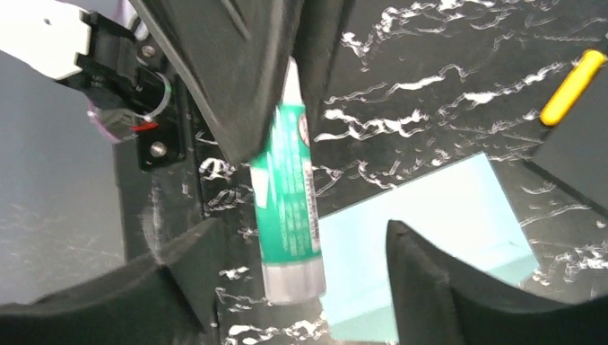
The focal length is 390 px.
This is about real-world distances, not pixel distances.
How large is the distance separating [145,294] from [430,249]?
72mm

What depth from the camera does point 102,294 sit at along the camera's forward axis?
78 millimetres

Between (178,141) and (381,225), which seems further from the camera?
(178,141)

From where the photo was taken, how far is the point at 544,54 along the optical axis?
0.396m

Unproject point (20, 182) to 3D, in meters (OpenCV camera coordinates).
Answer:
(-0.433, 0.016, 0.611)

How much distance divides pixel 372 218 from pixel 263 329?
176 millimetres

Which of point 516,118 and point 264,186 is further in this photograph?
point 516,118

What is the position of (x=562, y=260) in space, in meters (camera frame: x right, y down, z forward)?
(0.247, 0.083, 0.354)

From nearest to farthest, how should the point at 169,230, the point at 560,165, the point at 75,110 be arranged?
the point at 560,165 < the point at 169,230 < the point at 75,110

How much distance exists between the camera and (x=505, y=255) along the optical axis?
1.215 ft

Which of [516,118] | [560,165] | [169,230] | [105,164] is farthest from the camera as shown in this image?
[105,164]

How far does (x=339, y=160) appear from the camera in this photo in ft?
1.469

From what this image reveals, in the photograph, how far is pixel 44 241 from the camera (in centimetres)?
57.1

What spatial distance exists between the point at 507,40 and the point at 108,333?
46.1 cm

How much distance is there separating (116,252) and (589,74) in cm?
58.8

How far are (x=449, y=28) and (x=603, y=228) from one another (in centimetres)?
26.1

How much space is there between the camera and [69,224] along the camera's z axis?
1.842ft

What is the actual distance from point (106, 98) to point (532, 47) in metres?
0.473

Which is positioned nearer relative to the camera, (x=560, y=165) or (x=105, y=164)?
(x=560, y=165)

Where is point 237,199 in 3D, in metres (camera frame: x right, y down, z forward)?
(-0.081, 0.033, 0.481)

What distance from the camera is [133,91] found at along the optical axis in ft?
1.538

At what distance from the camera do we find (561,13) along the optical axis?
39.9 cm

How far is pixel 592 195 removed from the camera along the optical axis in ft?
1.101
